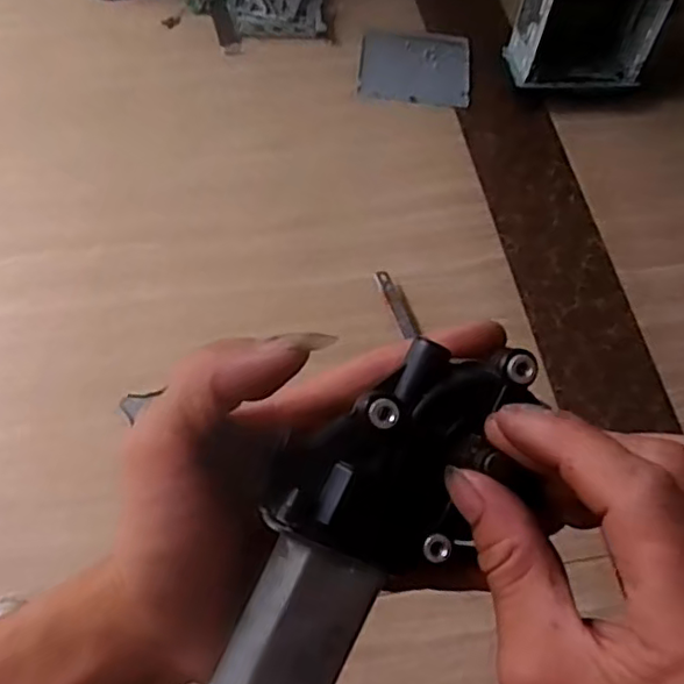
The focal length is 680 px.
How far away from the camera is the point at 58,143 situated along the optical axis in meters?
1.012

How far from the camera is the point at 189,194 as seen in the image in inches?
40.63

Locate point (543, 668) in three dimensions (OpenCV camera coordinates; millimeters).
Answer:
(56, 90, 186)

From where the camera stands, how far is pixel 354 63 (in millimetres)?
1150

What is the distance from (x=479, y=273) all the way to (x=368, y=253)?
16.5 centimetres

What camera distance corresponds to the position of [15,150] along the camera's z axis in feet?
3.241

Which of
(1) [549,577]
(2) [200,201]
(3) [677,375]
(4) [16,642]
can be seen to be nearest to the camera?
(1) [549,577]

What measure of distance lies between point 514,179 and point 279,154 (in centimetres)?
36.3

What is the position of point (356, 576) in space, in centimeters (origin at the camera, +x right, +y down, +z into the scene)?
(0.5, 7.5, 21.6)

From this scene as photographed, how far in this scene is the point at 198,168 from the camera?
3.464 ft

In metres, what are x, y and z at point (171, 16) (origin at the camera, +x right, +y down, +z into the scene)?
(-0.287, -0.545, 1.165)

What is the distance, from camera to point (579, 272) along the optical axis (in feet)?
3.205

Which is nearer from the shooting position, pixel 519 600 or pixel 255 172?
pixel 519 600

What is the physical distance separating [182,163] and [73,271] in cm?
25.3

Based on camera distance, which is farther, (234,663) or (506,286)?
(506,286)

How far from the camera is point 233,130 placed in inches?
43.00

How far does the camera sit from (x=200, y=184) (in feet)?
3.432

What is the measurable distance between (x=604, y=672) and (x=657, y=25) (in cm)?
109.4

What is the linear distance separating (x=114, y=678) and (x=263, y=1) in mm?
1147

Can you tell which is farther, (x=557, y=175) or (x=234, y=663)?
(x=557, y=175)

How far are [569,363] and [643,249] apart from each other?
22.7cm

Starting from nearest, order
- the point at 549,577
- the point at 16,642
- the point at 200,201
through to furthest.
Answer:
the point at 549,577 → the point at 16,642 → the point at 200,201

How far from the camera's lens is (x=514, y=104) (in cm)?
111.3
